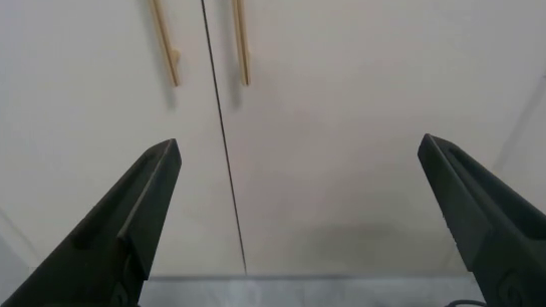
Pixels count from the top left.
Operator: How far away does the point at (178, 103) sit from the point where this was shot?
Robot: 0.410 m
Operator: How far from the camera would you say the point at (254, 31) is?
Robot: 0.354 m
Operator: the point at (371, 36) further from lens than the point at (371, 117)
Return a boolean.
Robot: false
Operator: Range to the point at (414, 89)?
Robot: 0.403 m
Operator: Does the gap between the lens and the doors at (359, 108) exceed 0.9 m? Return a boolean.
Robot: false
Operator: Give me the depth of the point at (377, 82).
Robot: 0.396 m
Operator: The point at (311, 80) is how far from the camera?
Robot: 0.393 m
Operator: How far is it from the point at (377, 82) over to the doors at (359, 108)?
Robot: 0.040 m
